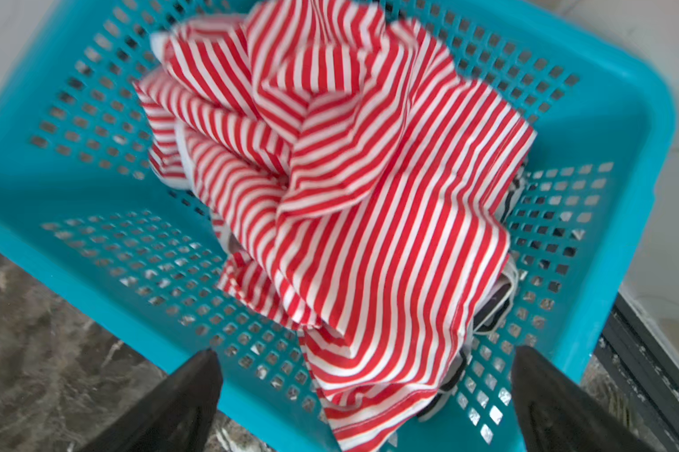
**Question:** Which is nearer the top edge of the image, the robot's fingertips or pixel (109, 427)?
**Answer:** the robot's fingertips

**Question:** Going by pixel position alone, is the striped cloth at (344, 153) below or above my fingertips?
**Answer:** above

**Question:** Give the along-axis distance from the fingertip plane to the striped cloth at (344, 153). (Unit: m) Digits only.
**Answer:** 0.11

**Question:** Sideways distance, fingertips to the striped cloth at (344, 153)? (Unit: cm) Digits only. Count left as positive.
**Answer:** 1

